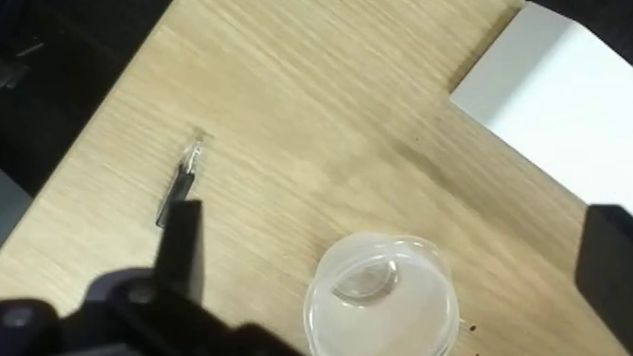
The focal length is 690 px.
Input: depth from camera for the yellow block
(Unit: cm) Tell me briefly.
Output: I don't see the yellow block anywhere in the frame.
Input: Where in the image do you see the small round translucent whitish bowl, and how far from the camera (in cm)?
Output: column 406, row 328, 44.9 cm
